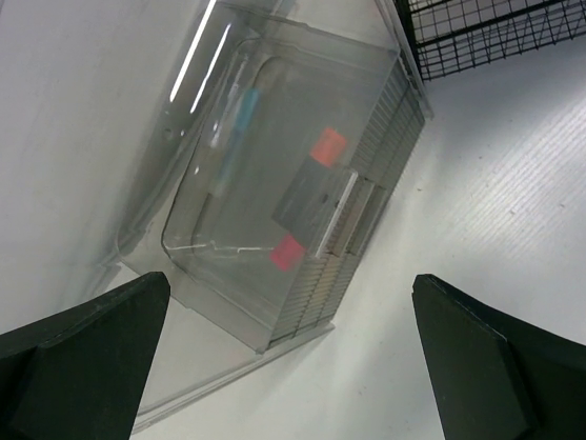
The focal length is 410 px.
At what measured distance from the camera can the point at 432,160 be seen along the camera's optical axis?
16.46 inches

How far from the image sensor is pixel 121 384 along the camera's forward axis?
0.373 ft

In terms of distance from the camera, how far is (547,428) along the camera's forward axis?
6.5cm

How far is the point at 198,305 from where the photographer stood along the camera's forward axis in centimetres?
34.5

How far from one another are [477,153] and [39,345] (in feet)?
1.326

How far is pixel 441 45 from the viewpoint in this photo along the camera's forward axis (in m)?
0.418

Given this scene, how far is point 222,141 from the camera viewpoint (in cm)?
43.9

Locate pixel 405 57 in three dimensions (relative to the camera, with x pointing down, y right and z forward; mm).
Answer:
(-116, 81, 295)

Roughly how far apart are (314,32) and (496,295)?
0.942 ft

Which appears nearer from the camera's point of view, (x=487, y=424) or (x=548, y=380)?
(x=548, y=380)

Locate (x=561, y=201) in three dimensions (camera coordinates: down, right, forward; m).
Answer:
(-0.017, 0.245, 0.366)

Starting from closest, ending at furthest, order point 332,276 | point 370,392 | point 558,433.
point 558,433 → point 332,276 → point 370,392

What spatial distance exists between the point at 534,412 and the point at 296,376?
42.2 centimetres

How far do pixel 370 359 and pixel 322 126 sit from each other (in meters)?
0.245

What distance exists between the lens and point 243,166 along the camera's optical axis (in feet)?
1.427

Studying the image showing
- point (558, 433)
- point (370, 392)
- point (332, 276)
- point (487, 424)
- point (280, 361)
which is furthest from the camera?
point (280, 361)

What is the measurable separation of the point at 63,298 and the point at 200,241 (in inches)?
12.10

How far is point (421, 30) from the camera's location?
42.9cm

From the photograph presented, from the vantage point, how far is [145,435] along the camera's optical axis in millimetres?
550

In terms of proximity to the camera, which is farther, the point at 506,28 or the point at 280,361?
the point at 280,361

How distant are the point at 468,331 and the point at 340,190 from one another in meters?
0.199

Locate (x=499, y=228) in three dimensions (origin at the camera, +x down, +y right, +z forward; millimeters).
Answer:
(9, 198, 386)

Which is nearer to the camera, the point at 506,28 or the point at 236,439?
the point at 506,28
